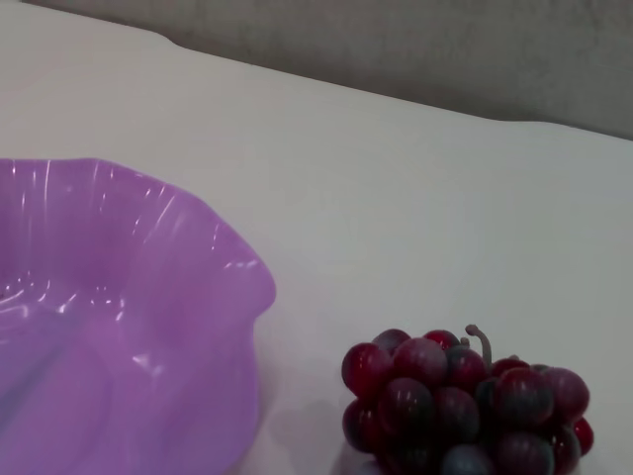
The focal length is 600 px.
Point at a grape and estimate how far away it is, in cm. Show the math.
Position in the image: (465, 410)
Endpoints: (436, 416), (479, 413)
Apparent size = √((479 - 436)² + (416 - 413)²) = 43 px
Physical size ≈ 1.4 cm
Depth = focal length × physical size / apparent size = 600 × 1.4 / 43 = 19.5 cm
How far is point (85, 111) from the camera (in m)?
0.482
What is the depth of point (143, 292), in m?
0.281
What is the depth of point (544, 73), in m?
0.525
